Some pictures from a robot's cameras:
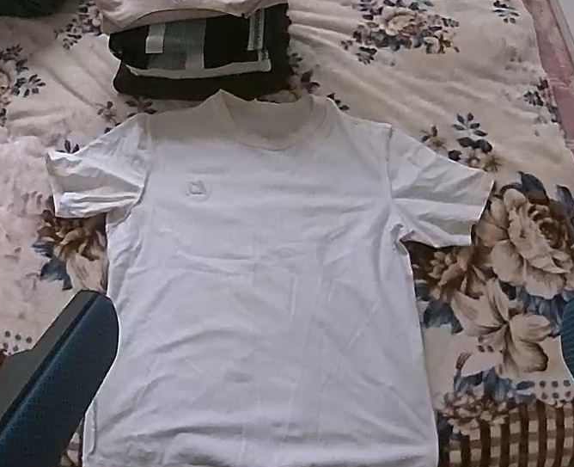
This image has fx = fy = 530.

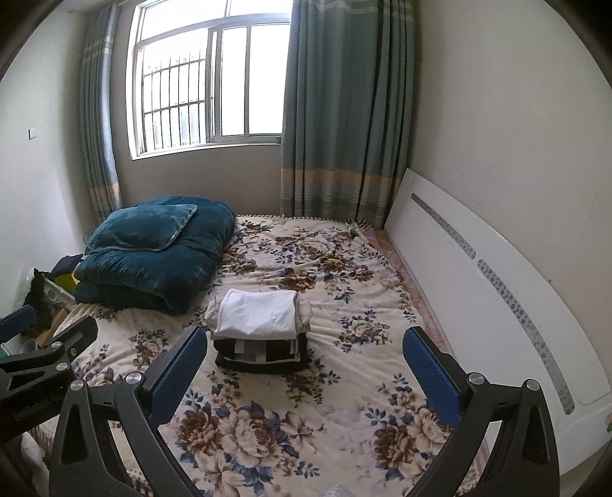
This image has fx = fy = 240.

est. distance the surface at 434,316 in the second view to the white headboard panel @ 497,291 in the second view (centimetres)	35
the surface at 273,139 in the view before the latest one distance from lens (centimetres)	83
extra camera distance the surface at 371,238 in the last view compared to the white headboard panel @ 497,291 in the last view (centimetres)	81
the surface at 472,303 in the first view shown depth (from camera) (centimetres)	71
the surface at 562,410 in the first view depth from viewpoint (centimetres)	63
